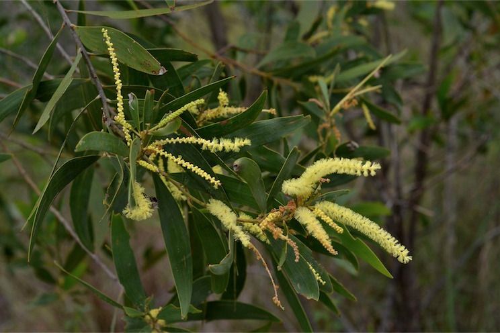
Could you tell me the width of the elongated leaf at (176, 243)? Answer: Approx. 1.3 centimetres.
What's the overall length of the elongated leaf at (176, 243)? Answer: Approx. 7.8 centimetres.
